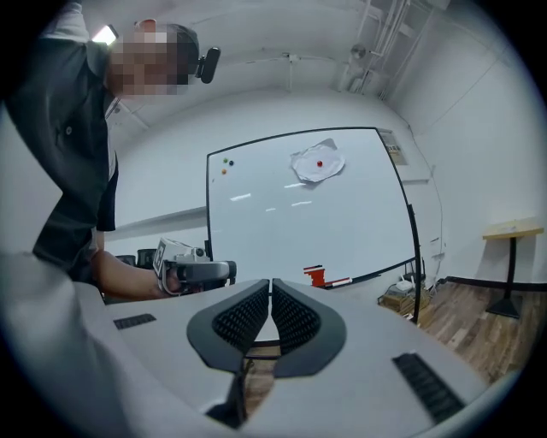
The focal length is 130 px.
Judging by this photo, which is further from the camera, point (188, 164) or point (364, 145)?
point (188, 164)

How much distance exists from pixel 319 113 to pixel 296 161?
3.992ft

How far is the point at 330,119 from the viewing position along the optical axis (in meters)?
1.267

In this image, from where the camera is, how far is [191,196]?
1183mm

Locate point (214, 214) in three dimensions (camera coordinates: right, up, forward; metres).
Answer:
(-0.331, 0.018, 0.702)

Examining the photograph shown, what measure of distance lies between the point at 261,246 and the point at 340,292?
0.998 metres

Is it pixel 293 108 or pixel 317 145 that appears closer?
pixel 317 145

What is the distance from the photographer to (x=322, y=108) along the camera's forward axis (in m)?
1.300

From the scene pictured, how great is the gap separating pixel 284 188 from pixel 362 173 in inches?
18.42

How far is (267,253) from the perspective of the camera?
2.089 feet

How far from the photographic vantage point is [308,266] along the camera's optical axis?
60.4 cm

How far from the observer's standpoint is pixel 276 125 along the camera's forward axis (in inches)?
50.27

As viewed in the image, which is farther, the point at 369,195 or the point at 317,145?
the point at 317,145

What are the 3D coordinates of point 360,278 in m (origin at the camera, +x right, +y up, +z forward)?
(0.445, -0.311, 0.550)

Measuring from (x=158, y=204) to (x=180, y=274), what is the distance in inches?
61.03

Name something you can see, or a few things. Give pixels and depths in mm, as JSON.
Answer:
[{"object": "black-framed whiteboard", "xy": [299, 226], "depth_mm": 637}]

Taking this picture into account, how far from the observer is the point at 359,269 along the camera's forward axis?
0.565 m

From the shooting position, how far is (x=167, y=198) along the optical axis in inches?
47.07
